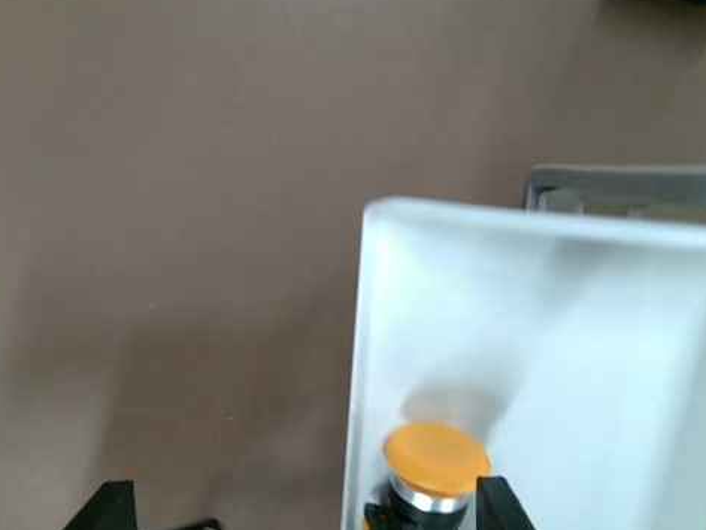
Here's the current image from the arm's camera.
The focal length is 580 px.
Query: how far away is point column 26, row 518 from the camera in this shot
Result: 47.4 centimeters.
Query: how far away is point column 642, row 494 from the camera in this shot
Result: 22.4 centimeters.
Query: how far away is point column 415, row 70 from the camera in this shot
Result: 39.9 centimeters.
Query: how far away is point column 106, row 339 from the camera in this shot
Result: 44.0 centimeters.
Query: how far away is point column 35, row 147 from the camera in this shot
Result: 40.9 centimeters.
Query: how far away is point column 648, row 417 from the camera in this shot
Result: 21.6 centimeters.
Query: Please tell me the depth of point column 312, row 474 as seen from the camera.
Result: 46.6 centimeters.
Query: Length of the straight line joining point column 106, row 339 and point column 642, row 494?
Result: 37.4 centimeters.
